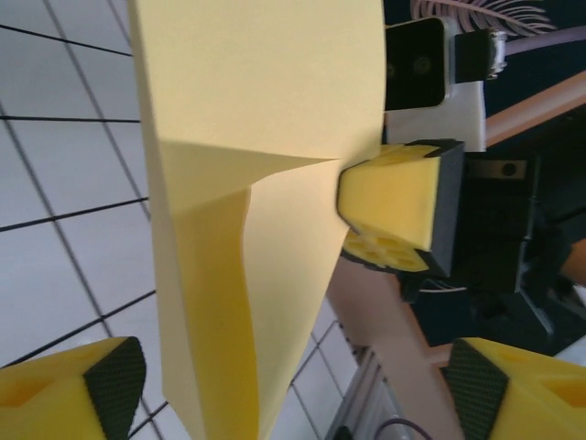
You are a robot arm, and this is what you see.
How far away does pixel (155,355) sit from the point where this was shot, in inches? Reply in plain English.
Looking through the camera, pixel (155,355) is about 13.9 in away.
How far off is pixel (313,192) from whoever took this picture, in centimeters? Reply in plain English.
The camera is separated from pixel (313,192) by 11.8 cm.
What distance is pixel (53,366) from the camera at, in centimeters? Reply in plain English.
Pixel (53,366) lies at roughly 7.4 cm from the camera.
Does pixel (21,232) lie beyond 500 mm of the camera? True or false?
false
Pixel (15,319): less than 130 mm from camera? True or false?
false
